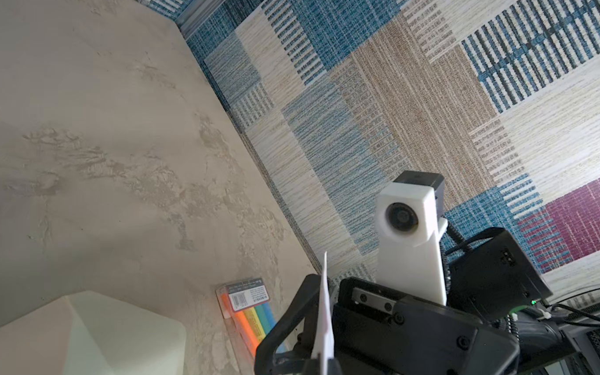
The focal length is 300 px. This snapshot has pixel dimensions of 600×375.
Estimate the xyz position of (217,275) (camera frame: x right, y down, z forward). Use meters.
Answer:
(-0.120, 0.122, 0.436)

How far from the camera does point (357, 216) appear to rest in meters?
0.715

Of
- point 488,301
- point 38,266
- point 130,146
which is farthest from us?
point 130,146

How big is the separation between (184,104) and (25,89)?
0.262 meters

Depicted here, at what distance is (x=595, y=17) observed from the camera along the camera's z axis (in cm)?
51.2

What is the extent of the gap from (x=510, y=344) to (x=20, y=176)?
414 millimetres

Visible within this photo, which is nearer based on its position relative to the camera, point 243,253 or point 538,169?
point 243,253

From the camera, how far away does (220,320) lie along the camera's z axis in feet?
1.312

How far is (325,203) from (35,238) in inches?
21.57

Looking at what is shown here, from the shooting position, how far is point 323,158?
2.388ft

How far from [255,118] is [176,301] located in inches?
20.02

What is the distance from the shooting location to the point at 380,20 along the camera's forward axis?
644 millimetres

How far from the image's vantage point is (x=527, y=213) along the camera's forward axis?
23.13 inches

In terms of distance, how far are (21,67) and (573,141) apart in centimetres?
86.5

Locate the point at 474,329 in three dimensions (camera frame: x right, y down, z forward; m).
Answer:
(0.101, 0.077, 0.160)

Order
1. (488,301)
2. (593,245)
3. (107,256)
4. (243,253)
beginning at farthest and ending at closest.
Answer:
1. (593,245)
2. (243,253)
3. (107,256)
4. (488,301)

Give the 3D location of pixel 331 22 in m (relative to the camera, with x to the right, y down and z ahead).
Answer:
(0.073, -0.344, 0.681)

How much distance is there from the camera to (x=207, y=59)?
0.800m

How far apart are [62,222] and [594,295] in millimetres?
910

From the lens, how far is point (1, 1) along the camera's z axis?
38.6 cm

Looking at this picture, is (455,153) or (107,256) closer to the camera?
(107,256)

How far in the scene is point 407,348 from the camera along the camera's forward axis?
185 millimetres

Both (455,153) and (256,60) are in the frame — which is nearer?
(455,153)
